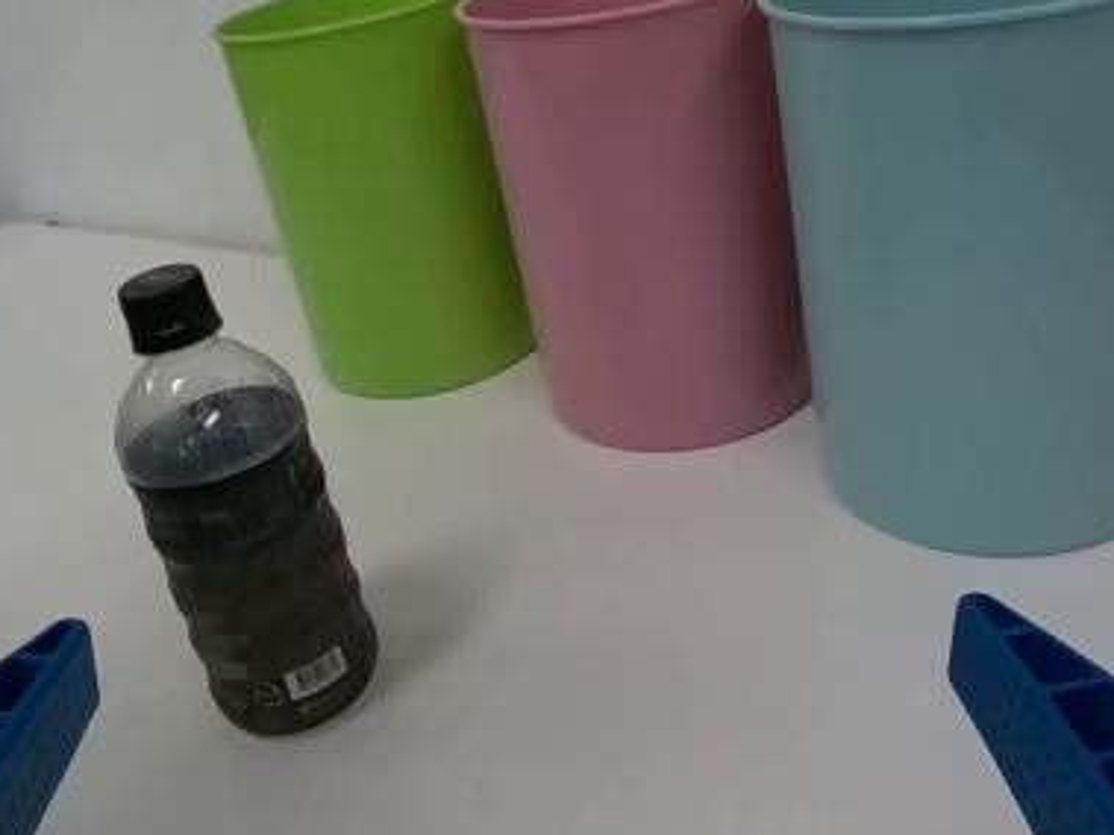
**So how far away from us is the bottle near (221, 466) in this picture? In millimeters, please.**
Approximately 401 millimeters.

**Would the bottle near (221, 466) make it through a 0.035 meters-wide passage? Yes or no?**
No.

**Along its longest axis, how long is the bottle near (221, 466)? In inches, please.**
Approximately 7.3 inches.

